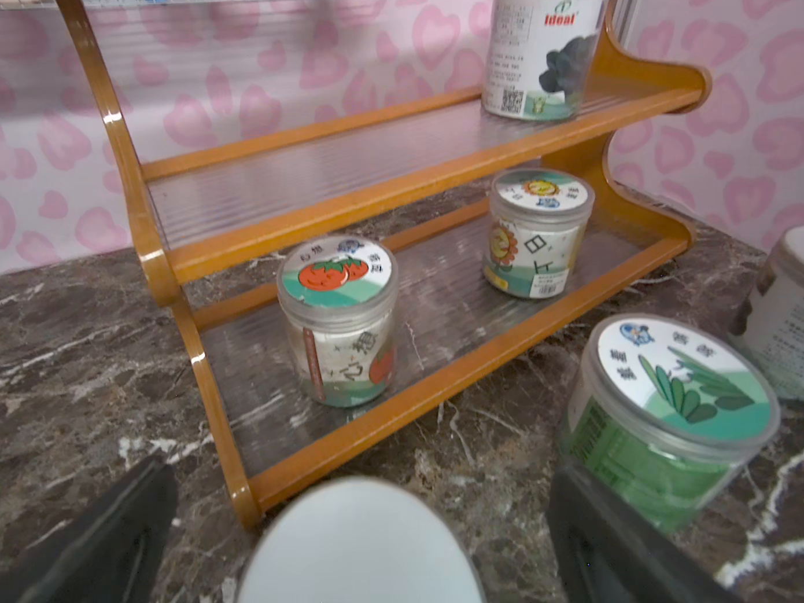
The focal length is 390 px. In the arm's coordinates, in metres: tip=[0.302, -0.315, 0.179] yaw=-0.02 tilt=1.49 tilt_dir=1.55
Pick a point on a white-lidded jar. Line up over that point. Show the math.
White-lidded jar: pixel (359, 540)
Where the gripper would land: (367, 595)
Gap right in the image: about -0.002 m
Gap up in the image: about 0.016 m
Image right, in the arm's axes = (cos(yaw), sin(yaw)) = (cos(-0.02), sin(-0.02)) = (1.000, -0.020)
Image up, in the arm's axes = (-sin(yaw), cos(yaw)) = (0.020, 1.000)
Move = gap right * image right + gap up * image up = -0.002 * (1.000, -0.020) + 0.016 * (0.020, 1.000) = (-0.002, 0.016) m
New position = tip + move = (0.302, -0.315) + (-0.002, 0.016) = (0.300, -0.299) m
Distance to move = sqrt((-0.002)^2 + 0.016^2) = 0.016 m
Lined up already (within 0.02 m)? 0.016 < 0.02, so yes
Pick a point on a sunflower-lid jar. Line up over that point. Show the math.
Sunflower-lid jar: pixel (535, 234)
Where the gripper would land: (367, 595)
Gap right in the image: about 0.148 m
Gap up in the image: about 0.235 m
Image right, in the arm's axes = (cos(yaw), sin(yaw)) = (cos(-0.02), sin(-0.02)) = (1.000, -0.020)
Image up, in the arm's axes = (-sin(yaw), cos(yaw)) = (0.020, 1.000)
Move = gap right * image right + gap up * image up = 0.148 * (1.000, -0.020) + 0.235 * (0.020, 1.000) = (0.153, 0.232) m
New position = tip + move = (0.302, -0.315) + (0.153, 0.232) = (0.455, -0.083) m
Distance to move = sqrt(0.153^2 + 0.232^2) = 0.278 m
Lined up already (within 0.02 m)? 0.278 >= 0.02, so no
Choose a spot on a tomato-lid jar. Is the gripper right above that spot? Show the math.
Tomato-lid jar: pixel (337, 323)
Where the gripper would land: (367, 595)
Gap right in the image: about -0.016 m
Gap up in the image: about 0.127 m
Image right, in the arm's axes = (cos(yaw), sin(yaw)) = (cos(-0.02), sin(-0.02)) = (1.000, -0.020)
Image up, in the arm's axes = (-sin(yaw), cos(yaw)) = (0.020, 1.000)
Move = gap right * image right + gap up * image up = -0.016 * (1.000, -0.020) + 0.127 * (0.020, 1.000) = (-0.013, 0.127) m
New position = tip + move = (0.302, -0.315) + (-0.013, 0.127) = (0.289, -0.188) m
Distance to move = sqrt((-0.013)^2 + 0.127^2) = 0.128 m
Lined up (within 0.02 m)? 0.128 >= 0.02, so no
